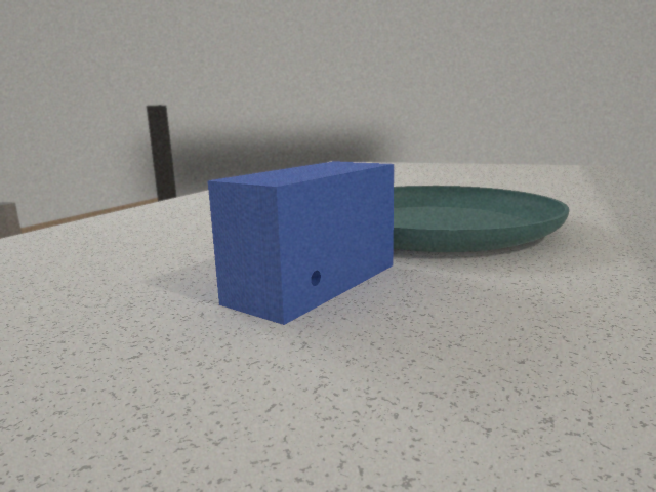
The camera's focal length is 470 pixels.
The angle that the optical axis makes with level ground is 15°.
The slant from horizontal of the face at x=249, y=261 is 90°.
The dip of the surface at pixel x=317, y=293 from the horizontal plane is 90°.
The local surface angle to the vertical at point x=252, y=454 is 90°.
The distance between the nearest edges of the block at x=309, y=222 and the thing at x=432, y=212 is 1.3 cm.
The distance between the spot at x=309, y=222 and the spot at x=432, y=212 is 30.4 cm.
